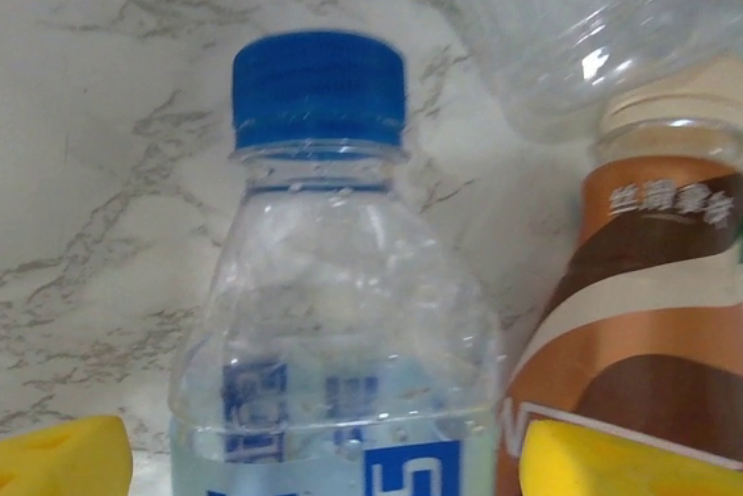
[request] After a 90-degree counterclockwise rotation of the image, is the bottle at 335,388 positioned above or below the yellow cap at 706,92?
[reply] below
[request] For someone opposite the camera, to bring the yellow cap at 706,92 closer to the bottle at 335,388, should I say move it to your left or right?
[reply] right
